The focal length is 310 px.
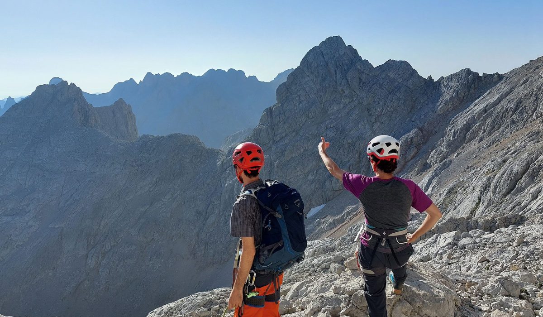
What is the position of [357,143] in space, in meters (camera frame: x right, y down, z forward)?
(15.68, -2.67, 57.16)

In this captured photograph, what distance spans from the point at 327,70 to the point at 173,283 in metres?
52.1

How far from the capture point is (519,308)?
611 cm

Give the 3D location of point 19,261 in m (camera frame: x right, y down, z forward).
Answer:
(-47.60, 19.55, 59.41)

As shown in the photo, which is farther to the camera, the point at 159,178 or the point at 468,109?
the point at 159,178

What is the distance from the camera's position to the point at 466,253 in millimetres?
10156

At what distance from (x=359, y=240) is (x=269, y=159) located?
193ft

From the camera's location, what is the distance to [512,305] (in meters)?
6.23

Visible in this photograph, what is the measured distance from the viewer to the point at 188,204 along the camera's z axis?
6512 cm

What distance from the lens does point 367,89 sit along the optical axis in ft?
204

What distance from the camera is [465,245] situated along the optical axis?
10734mm

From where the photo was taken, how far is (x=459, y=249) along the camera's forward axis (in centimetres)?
1056

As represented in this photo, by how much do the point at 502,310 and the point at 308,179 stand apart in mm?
53209

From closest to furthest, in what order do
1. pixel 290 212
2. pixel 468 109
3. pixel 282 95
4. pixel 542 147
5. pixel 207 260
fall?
1. pixel 290 212
2. pixel 542 147
3. pixel 468 109
4. pixel 207 260
5. pixel 282 95

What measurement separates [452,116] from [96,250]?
6668cm

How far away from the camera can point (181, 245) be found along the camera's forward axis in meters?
59.8

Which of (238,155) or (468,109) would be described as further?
(468,109)

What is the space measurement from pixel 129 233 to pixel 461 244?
6187cm

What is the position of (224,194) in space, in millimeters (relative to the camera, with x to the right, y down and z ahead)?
(-9314, 7065, 62500)

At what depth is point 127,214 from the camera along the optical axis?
64688mm

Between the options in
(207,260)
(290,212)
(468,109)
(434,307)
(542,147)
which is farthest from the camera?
(207,260)

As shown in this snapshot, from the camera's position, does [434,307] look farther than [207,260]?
No

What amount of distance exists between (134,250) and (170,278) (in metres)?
9.75
